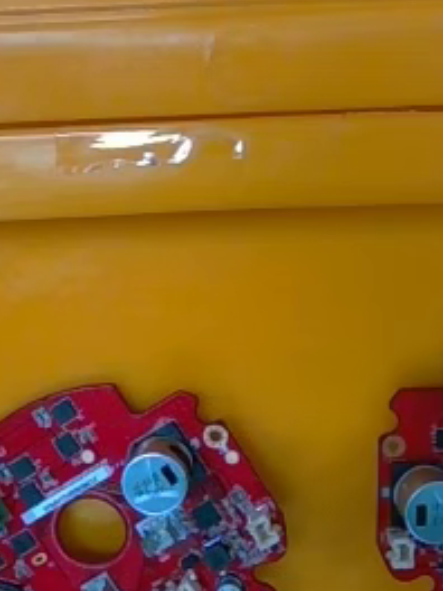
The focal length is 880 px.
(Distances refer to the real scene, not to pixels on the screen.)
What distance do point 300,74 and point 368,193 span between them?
0.022 m

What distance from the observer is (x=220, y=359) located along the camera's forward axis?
0.224 meters

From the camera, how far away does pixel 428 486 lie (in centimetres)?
20.7

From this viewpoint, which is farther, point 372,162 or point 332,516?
point 332,516

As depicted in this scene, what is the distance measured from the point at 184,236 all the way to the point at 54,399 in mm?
54

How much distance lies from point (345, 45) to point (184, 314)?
0.094 meters

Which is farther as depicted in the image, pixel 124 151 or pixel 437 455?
pixel 437 455

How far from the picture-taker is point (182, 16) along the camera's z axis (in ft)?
0.481

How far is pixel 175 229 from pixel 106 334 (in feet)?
0.105

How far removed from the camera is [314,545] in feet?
0.776

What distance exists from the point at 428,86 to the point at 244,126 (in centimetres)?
3.0

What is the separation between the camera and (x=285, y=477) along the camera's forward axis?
0.232m

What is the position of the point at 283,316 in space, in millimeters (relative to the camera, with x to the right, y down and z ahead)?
(15, 6, 221)

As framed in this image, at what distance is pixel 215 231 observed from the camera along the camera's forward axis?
0.216 metres

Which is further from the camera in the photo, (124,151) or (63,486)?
(63,486)

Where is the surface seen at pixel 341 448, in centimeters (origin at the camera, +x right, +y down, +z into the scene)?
(3.2, 4.1, 22.9)

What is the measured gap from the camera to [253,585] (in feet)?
0.742

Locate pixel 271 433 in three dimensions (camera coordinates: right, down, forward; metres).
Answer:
(0.013, 0.036, 0.228)

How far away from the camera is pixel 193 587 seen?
226 mm

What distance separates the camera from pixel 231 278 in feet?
0.718

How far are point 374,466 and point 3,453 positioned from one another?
0.321 feet
